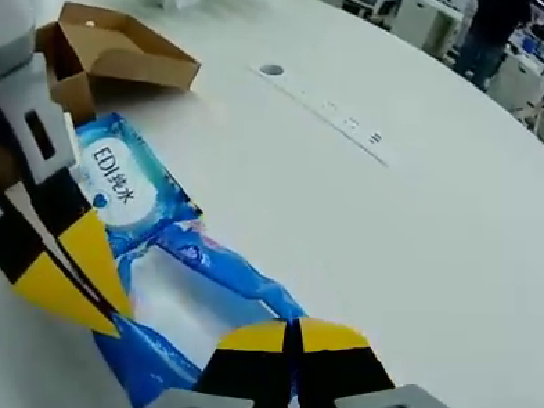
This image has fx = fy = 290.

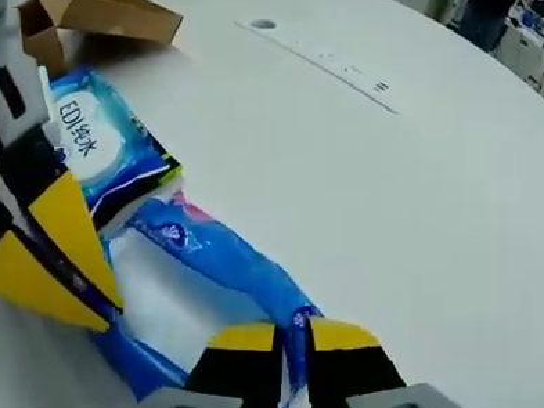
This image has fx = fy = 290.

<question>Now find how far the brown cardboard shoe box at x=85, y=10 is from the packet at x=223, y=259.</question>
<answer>272 mm.</answer>
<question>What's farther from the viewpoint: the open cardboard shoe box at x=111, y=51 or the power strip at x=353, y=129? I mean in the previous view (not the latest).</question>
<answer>The power strip.</answer>
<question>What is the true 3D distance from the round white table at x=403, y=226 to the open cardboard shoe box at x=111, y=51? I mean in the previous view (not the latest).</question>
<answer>366 mm.</answer>
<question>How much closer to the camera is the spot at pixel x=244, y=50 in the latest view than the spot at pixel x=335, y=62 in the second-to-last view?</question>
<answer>187 mm.</answer>
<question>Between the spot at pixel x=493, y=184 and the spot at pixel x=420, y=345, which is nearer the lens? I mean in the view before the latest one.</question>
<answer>The spot at pixel x=420, y=345.</answer>
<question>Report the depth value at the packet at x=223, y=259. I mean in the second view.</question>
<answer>128 mm.</answer>
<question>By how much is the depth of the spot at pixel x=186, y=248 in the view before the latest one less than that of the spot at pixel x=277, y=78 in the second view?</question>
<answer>152 mm.</answer>
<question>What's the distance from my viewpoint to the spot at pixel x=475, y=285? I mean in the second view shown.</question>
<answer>185 mm.</answer>
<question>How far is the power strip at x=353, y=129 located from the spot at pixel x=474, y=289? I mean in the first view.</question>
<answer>266 mm.</answer>
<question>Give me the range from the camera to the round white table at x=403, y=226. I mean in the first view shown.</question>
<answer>297 mm.</answer>
